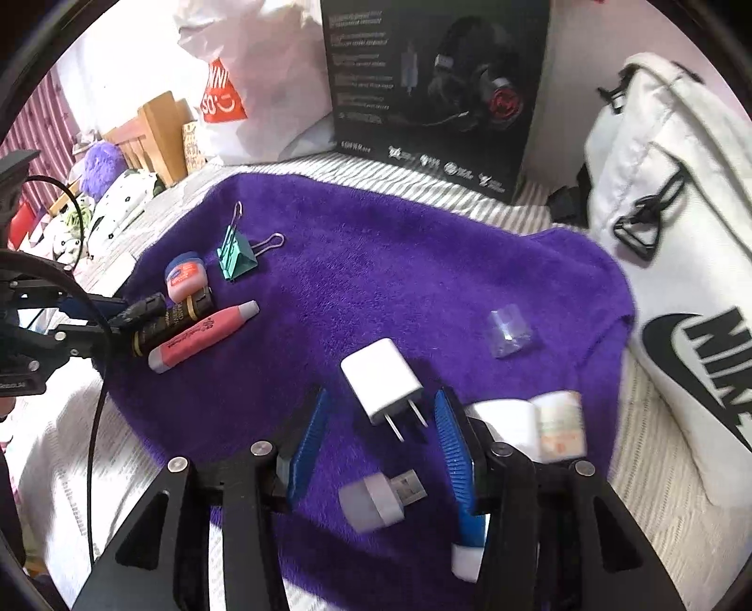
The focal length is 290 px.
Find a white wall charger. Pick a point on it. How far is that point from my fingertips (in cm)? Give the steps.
Where the fingertips would meet: pixel (384, 399), depth: about 12.9 cm
White wall charger: pixel (381, 381), depth: about 12.2 cm
Forward = object depth - fingertip depth = 12.2 - 12.9 = -0.7 cm
Right of the fingertips: about -0.1 cm
Down from the fingertips: about -1.0 cm
Distance = sqrt(forward^2 + right^2 + down^2) = sqrt((-0.7)^2 + (-0.1)^2 + (-1.0)^2) = 1.2 cm
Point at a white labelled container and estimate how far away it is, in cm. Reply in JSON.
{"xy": [541, 428], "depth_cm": 10.5}
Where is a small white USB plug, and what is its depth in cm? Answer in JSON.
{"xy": [381, 498], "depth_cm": 9.8}
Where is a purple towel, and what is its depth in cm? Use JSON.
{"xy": [376, 263], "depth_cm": 19.3}
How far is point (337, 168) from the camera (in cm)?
28.8
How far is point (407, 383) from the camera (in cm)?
12.1
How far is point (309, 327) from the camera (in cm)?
16.8
